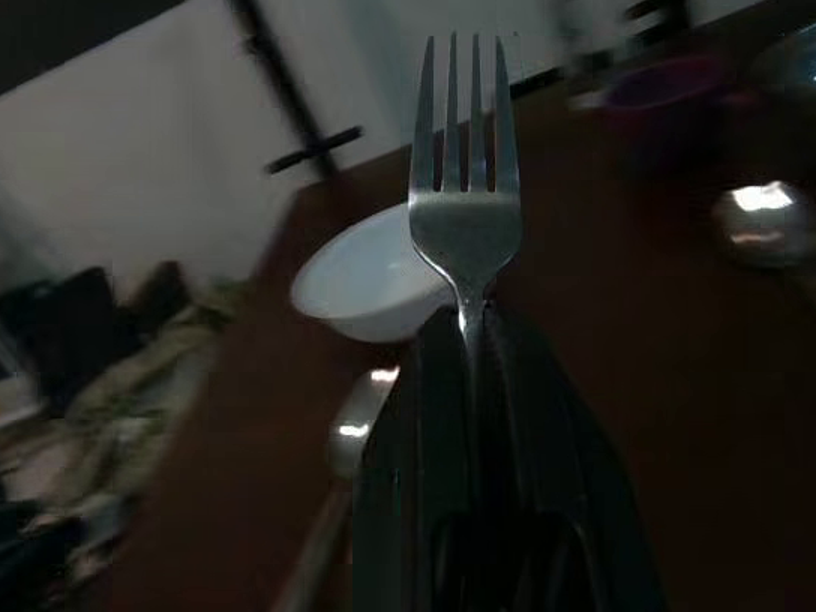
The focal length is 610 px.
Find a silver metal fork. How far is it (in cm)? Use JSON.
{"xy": [465, 230], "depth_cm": 12.2}
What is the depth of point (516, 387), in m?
0.08
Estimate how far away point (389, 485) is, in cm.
7.2
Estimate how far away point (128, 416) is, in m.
1.16
